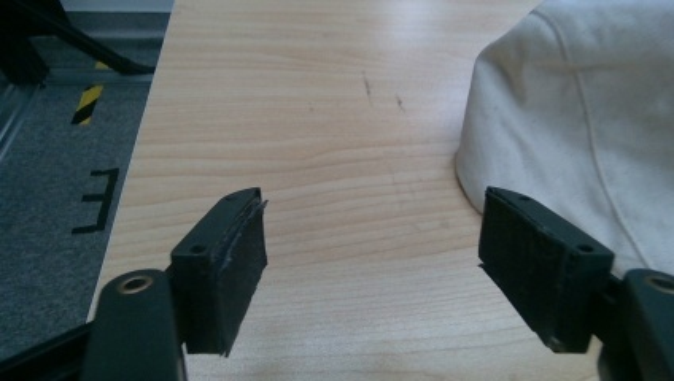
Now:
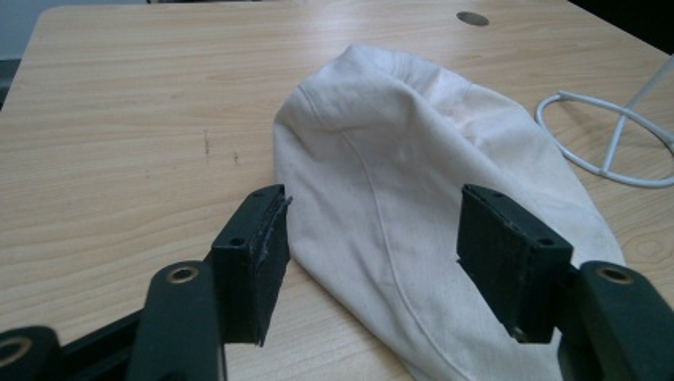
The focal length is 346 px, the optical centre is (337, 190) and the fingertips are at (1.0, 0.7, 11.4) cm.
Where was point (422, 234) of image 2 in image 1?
[670, 204]
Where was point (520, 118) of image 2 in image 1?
out of view
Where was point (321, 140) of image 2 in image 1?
[542, 82]
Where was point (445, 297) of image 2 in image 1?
out of view
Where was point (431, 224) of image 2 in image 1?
out of view
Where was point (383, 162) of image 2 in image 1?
[619, 115]
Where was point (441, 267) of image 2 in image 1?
out of view
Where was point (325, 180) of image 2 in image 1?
[531, 130]
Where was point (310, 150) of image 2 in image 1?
[522, 93]
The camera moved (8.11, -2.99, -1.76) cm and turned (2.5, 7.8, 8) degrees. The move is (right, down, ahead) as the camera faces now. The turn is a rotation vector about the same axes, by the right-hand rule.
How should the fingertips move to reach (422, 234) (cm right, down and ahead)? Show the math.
Same point in image 1: (670, 204)
Lens distortion: small
With the camera's turn undone = (670, 204) rotated by (-2.5, -7.8, -8) degrees = (589, 178)
Shift in x = 589 - 422 = 167 px
Pixels from centre = 589 - 337 = 252 px
Depth = (focal length · move right - pixels from centre · move ahead) / shift = (346 · 8.11 - 252 · (-1.76)) / 167 = (2806.06 - (-443.52)) / 167 = 3249.58 / 167 = 19.5 cm
Right of the camera = (x - centre x) · depth / focal length = (422 - 337) · 19.5 / 346 = 4.8 cm
Down from the camera = (y - centre y) · depth / focal length = (234 - 190) · 19.5 / 346 = 2.5 cm
From the fingertips = (right, down, depth) - fingertips = (4.8, 2.5, 19.5) - (1.0, 0.7, 11.4) = (3.8, 1.8, 8.1) cm
If I closed now, would that point be between the fingertips? no
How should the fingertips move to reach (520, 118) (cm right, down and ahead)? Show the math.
Same point in image 1: out of view, so can't triangulate
Estimated depth ≈ 26.2 cm
Right of the camera ≈ 14.0 cm
Down from the camera ≈ -5.5 cm
From the fingertips = (right, down, depth) - fingertips = (14.0, -5.5, 26.2) - (1.0, 0.7, 11.4) = (13.0, -6.2, 14.8) cm
If I closed now, would that point be between the fingertips? no
